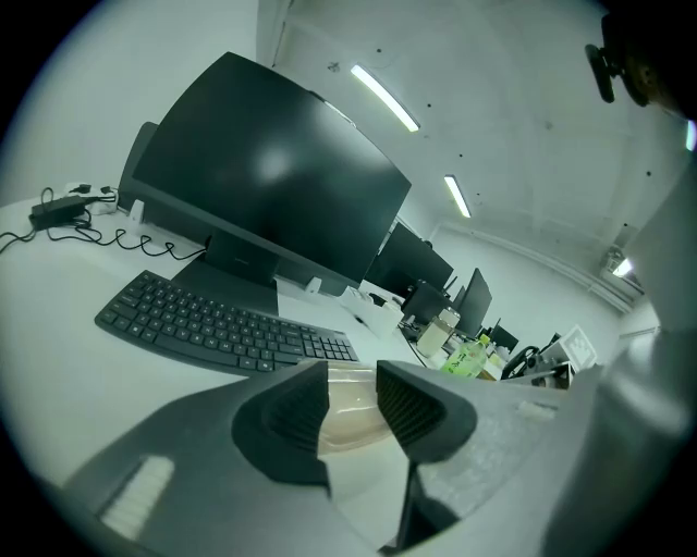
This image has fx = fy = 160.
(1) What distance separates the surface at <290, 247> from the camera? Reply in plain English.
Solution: Roughly 301 millimeters.
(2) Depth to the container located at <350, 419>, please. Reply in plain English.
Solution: The depth is 184 millimeters.
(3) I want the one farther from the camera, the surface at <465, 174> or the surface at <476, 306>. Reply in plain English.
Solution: The surface at <465, 174> lies farther out.
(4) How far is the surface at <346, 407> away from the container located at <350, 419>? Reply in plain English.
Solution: Around 20 millimeters.
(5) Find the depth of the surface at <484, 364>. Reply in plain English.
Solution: I'd say 384 millimeters.
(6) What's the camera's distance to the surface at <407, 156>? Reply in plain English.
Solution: It's roughly 2615 millimeters from the lens.
